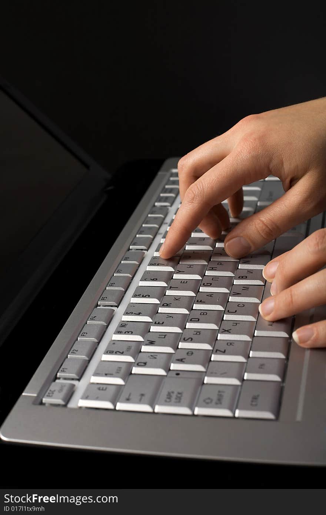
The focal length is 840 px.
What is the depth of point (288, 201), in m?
0.52
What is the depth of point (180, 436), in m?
0.39
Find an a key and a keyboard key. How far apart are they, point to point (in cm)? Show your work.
A key: pixel (178, 396), depth ≈ 41.0 cm
Keyboard key: pixel (259, 400), depth ≈ 40.3 cm
Difference across the image ≈ 3.9 cm
Depth difference = 41.0 - 40.3 = 0.7 cm
Distance = sqrt(difference across the image^2 + depth difference^2) = sqrt(3.9^2 + 0.7^2) = 4.0 cm
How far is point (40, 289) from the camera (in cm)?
54.0
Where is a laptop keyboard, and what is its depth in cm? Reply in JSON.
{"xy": [184, 325], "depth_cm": 46.2}
